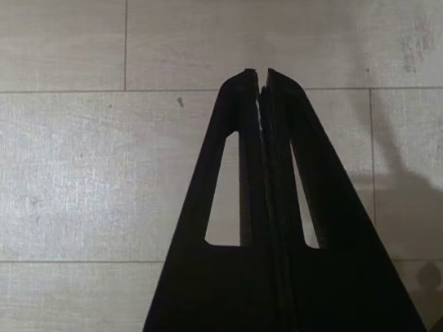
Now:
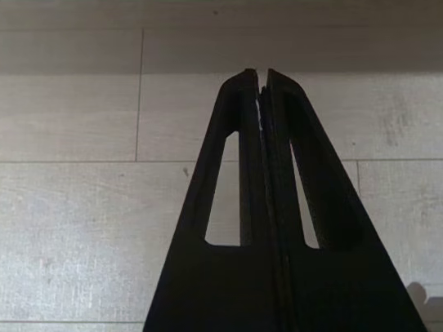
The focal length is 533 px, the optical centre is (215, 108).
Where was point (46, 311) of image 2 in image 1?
[36, 251]
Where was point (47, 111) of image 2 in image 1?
[23, 34]
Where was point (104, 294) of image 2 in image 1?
[96, 233]
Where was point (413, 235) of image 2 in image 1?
[427, 170]
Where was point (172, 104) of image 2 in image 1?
[164, 25]
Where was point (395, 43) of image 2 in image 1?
out of view
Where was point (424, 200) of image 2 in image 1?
[441, 132]
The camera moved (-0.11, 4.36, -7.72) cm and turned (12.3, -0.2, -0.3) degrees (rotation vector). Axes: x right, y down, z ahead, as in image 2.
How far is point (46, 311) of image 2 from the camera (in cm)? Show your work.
Same point in image 1: (36, 251)
Lens distortion: small
Corrected for the turn = (36, 251) rotated by (-12.3, 0.2, 0.3) degrees = (22, 382)
Disparity in y = 382 - 311 = 71 px
Pixels from centre = 382 - 108 = 274 px
Depth = (focal length * move down - pixels from centre * move ahead) / disparity = (533 * 4.36 - 274 * (-7.72)) / 71 = (2323.88 - (-2115.28)) / 71 = 4439.16 / 71 = 62.5 cm
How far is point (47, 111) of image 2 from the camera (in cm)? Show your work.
Same point in image 1: (23, 34)
Lens distortion: small
Corrected for the turn = (23, 34) rotated by (-12.3, 0.2, 0.3) degrees = (26, 148)
Disparity in y = 148 - 111 = 37 px
Pixels from centre = 148 - 108 = 40 px
Depth = (focal length * move down - pixels from centre * move ahead) / disparity = (533 * 4.36 - 40 * (-7.72)) / 37 = (2323.88 - (-308.8)) / 37 = 2632.68 / 37 = 71.2 cm
